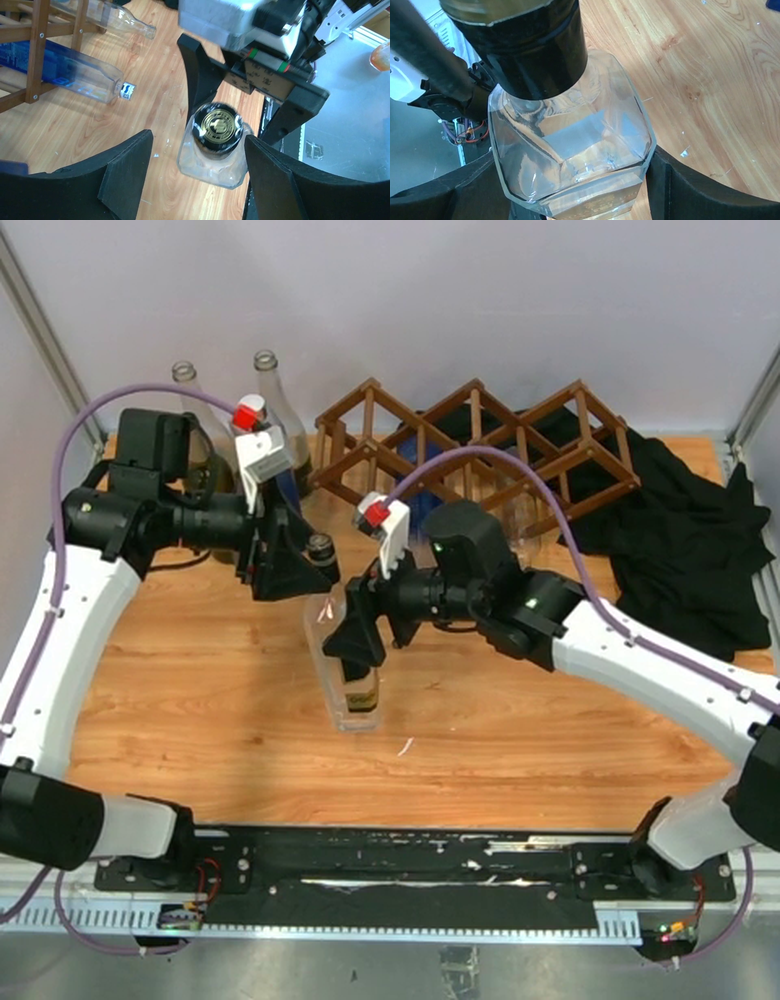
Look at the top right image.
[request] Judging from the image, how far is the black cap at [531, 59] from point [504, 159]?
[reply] Approx. 0.047 m
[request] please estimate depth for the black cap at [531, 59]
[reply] Approx. 0.075 m
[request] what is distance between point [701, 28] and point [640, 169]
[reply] Approx. 0.339 m
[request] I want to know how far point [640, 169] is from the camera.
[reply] Approx. 0.108 m
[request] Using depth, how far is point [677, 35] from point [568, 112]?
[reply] Approx. 0.342 m
